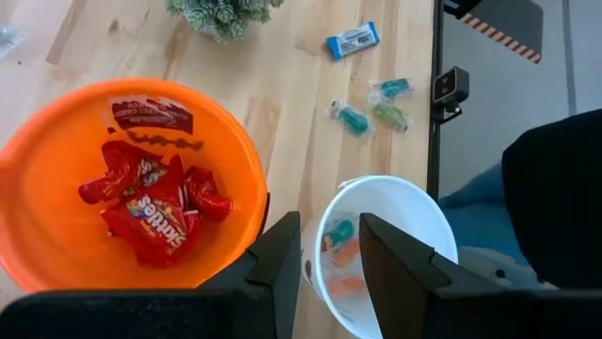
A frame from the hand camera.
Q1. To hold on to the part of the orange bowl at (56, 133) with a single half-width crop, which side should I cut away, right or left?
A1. Right.

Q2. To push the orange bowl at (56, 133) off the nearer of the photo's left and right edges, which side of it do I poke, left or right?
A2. Right.

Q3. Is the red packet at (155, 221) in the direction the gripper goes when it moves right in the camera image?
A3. No.

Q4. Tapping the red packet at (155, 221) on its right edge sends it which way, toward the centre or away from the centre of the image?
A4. Away from the centre.

